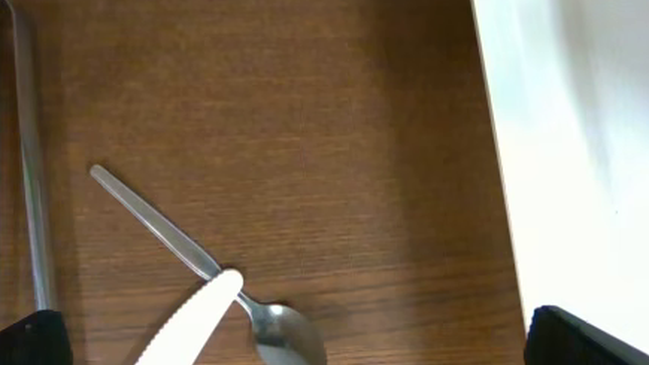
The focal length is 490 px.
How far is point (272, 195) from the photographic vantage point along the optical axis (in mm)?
229

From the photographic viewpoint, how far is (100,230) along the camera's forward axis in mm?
220

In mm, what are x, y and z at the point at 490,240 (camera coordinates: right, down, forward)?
(80, 28, 240)

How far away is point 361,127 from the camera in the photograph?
0.236 m

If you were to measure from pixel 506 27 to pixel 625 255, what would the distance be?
13.2cm

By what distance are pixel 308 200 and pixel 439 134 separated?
7.2 cm

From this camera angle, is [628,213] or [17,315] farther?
[628,213]

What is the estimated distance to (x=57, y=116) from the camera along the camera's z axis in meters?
0.220

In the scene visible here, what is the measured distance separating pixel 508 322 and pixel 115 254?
0.188m

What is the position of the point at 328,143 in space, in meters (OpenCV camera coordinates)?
(0.002, -0.019, 0.234)

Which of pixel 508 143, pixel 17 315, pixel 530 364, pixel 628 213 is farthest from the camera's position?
pixel 628 213

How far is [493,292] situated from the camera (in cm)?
23.9

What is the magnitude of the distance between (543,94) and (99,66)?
21.8 cm

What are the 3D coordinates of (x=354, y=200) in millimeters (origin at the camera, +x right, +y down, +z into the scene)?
(14, 8, 234)

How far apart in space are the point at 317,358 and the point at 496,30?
15.4 centimetres

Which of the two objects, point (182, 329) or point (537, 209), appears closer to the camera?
point (182, 329)

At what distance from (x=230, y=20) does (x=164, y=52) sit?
1.40 inches

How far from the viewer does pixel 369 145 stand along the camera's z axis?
236mm

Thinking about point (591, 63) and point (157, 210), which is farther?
point (591, 63)

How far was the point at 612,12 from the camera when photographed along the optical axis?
231 mm

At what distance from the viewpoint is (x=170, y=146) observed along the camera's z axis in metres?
0.225

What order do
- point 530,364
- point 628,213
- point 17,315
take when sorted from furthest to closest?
point 628,213 > point 17,315 > point 530,364

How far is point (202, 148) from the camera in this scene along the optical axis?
227mm
